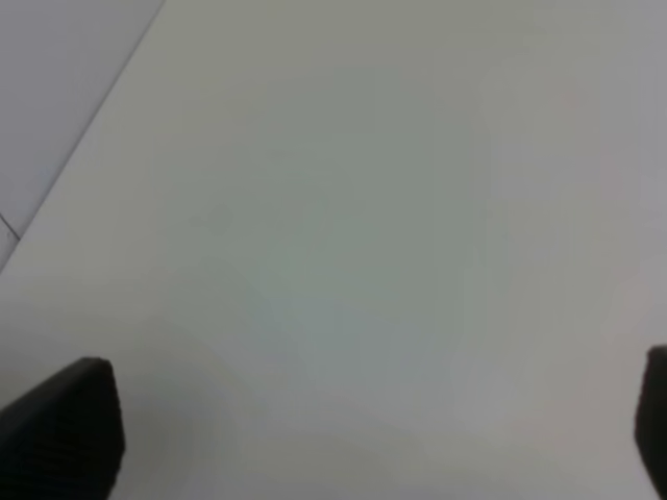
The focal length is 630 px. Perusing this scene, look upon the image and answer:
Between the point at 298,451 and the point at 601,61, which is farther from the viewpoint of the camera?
the point at 601,61

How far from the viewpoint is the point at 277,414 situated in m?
0.313

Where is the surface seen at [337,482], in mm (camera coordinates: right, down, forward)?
(2, 109, 291)

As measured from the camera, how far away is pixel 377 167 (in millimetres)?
425

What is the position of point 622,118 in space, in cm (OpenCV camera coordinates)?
(20.3, -8.8, 44.9)

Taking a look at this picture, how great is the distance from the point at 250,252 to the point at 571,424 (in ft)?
0.646

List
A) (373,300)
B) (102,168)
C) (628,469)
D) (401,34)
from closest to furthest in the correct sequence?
(628,469) < (373,300) < (102,168) < (401,34)

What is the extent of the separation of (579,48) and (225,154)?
0.964ft

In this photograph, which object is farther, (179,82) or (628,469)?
(179,82)

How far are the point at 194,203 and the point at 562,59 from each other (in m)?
0.305

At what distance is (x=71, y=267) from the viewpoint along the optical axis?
379 millimetres

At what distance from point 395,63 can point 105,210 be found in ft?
0.814

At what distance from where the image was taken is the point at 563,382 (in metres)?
0.319

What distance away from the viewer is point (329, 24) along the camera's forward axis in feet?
1.778

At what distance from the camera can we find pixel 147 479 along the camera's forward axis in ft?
0.970

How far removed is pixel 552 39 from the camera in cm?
51.7

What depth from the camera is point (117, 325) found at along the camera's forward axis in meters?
0.351

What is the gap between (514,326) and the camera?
0.340 m

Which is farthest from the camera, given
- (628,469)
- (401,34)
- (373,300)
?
(401,34)

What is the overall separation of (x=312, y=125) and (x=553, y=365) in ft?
0.768

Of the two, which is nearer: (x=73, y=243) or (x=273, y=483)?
(x=273, y=483)

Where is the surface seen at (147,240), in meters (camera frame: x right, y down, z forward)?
(-0.114, -0.002, 0.391)

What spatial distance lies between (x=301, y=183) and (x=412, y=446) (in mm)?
188
